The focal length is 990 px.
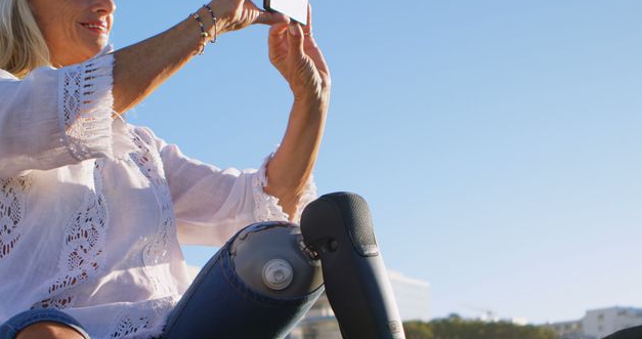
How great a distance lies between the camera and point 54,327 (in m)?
1.92

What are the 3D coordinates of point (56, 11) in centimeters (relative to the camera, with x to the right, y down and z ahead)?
(-73, -43, 274)

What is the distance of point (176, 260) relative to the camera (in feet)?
8.63

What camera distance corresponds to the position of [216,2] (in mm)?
2431

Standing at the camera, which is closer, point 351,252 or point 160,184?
point 351,252

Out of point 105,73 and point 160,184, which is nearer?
point 105,73

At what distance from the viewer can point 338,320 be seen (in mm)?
1899

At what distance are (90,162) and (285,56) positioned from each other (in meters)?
0.63

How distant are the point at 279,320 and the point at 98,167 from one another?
0.71m

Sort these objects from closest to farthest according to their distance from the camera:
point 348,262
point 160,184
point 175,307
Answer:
point 348,262
point 175,307
point 160,184

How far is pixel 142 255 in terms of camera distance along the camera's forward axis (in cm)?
249

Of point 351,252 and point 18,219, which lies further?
point 18,219

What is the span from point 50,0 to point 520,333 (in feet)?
256

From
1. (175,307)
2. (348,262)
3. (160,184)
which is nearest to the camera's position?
(348,262)

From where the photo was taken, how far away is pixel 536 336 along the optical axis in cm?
7558

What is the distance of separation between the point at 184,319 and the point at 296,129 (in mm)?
775

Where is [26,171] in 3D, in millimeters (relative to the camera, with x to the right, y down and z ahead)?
(-688, 5, 2317)

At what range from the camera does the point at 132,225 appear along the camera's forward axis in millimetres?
2521

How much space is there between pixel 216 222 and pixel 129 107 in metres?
0.73

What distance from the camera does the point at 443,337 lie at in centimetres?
7921

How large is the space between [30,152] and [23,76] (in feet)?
1.84

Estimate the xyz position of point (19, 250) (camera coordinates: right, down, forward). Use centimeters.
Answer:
(-70, 19, 231)

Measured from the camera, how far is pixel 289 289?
2.12 m
